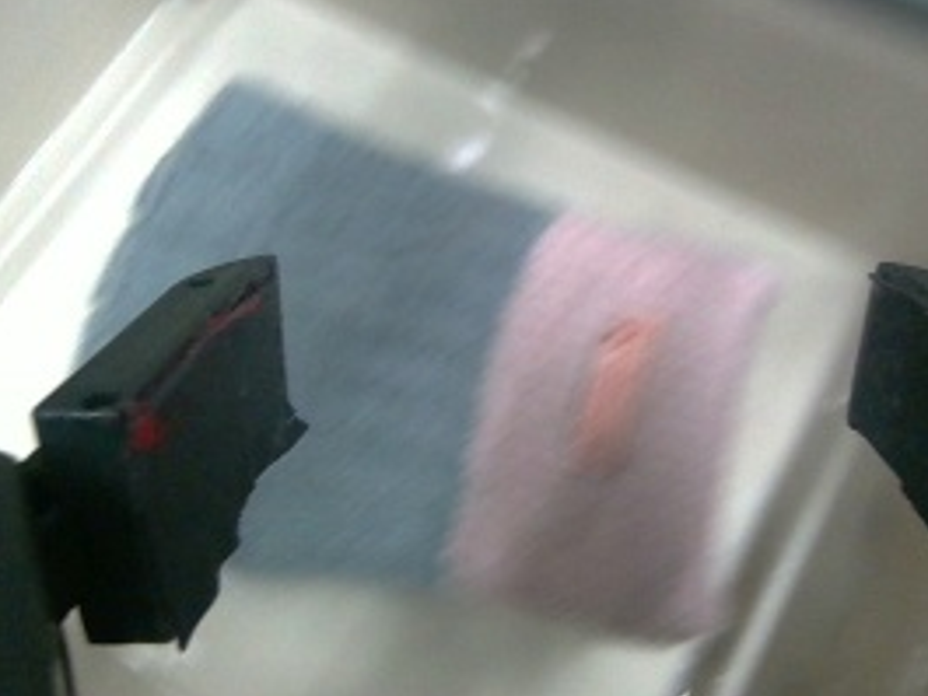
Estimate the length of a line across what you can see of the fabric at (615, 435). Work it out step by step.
True span ≈ 7.5 cm
Opposite edges: (577, 615), (658, 239)
Apparent span = √((658 − 577)² + (615 − 239)²) = 385 px
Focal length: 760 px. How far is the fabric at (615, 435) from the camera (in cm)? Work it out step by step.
Distance = focal length × true span / apparent span = 760 × 7.5 / 385 = 14.8 cm
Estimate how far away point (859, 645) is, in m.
0.15
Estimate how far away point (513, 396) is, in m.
0.15
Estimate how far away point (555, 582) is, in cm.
14.1
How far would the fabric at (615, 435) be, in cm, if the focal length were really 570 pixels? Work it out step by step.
Distance = focal length × true span / apparent span = 570 × 7.5 / 385 = 11.1 cm
